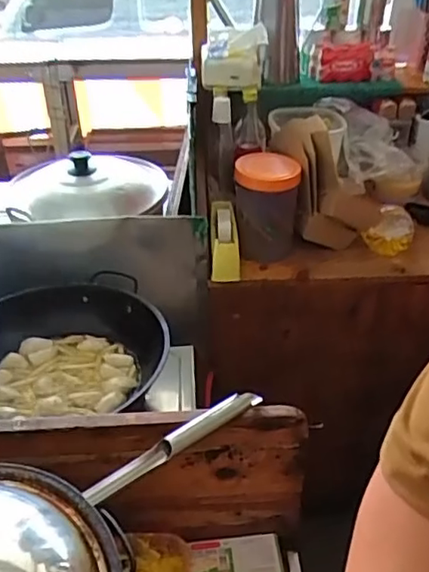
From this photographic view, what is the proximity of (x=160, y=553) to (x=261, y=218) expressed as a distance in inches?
25.40

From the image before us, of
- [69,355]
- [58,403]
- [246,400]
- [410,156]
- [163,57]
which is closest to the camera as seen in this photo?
[246,400]

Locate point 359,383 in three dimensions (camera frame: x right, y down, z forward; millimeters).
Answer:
(315, 211, 1254)

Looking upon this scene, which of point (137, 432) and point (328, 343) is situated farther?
point (328, 343)

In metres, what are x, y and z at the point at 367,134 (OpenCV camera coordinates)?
(0.345, -0.340, 1.338)

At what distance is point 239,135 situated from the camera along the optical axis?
4.217 ft

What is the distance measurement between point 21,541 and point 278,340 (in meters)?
0.781

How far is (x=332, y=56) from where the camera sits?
4.486 ft

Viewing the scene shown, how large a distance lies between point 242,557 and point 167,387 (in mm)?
457

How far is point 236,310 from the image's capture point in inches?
45.62

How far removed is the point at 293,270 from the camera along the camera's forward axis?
1.151 m

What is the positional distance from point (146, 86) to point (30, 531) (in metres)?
2.584

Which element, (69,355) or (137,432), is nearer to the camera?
(137,432)

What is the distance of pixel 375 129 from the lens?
134.6cm

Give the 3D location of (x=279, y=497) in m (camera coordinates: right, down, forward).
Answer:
(0.075, 0.245, 0.664)

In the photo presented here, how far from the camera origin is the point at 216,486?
25.76 inches

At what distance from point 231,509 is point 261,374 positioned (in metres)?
0.582

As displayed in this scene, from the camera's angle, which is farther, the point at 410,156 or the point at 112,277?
the point at 410,156

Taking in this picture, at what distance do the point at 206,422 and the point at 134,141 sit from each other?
2.431 metres

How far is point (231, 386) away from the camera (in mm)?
1252

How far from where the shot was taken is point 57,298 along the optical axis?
920 mm

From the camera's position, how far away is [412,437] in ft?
1.228

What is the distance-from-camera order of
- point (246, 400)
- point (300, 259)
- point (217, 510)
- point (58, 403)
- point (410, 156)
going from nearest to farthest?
point (246, 400) → point (217, 510) → point (58, 403) → point (300, 259) → point (410, 156)
